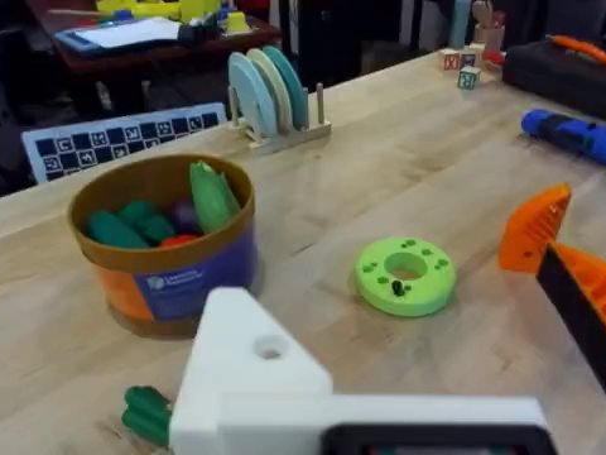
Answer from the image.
1. Taking pixel (x=5, y=402) as the closer one, how much farther is pixel (x=450, y=239)? Reply in plain English.
From the camera, pixel (x=450, y=239) is more distant than pixel (x=5, y=402) by 12.7 centimetres.
2. Taking pixel (x=9, y=268) as the closer one, how much farther is pixel (x=600, y=133)? Reply in plain English.
From the camera, pixel (x=600, y=133) is more distant than pixel (x=9, y=268) by 10.6 centimetres.
3. Taking pixel (x=89, y=354) as the closer one, how much farther is pixel (x=568, y=132)? Reply in plain English.
From the camera, pixel (x=568, y=132) is more distant than pixel (x=89, y=354) by 22.2 centimetres.
